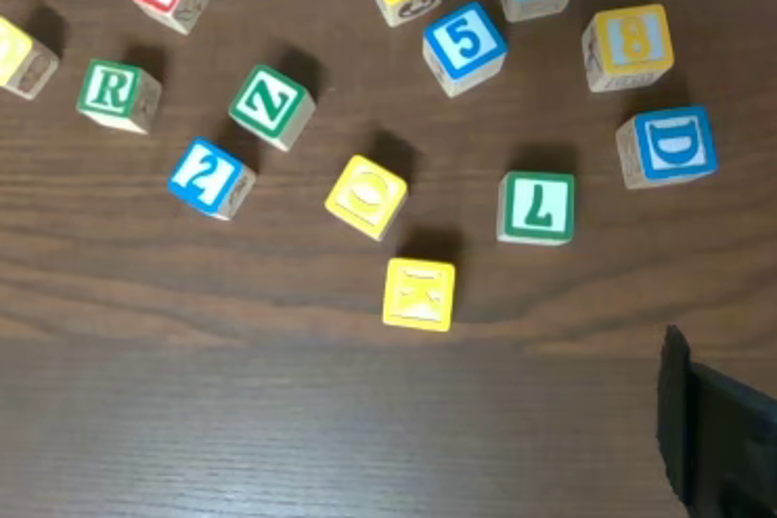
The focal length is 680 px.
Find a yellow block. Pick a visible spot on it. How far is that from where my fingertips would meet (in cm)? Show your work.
Where the fingertips would meet: pixel (293, 441), depth ≈ 9.5 cm
Yellow block: pixel (419, 279), depth ≈ 31.0 cm
Ahead = object depth - fingertip depth = 31.0 - 9.5 = 21.5 cm
Right of the fingertips ≈ 5.7 cm
Down from the fingertips ≈ 0.5 cm
Distance = √(ahead² + right² + down²) = √(21.5² + 5.7² + 0.5²) = 22.2 cm
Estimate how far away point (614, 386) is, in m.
0.318
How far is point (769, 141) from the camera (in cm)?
32.2
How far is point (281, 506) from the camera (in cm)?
33.6
